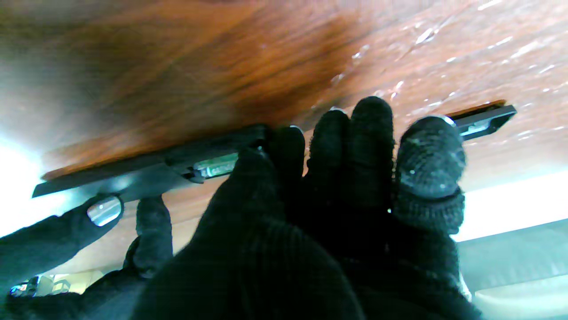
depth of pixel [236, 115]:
118 millimetres
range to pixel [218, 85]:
98 millimetres
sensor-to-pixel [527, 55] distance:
108 millimetres
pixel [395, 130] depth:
160 millimetres
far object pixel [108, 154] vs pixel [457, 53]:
pixel [108, 154]
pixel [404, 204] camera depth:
90 millimetres
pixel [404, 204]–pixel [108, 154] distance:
148 millimetres
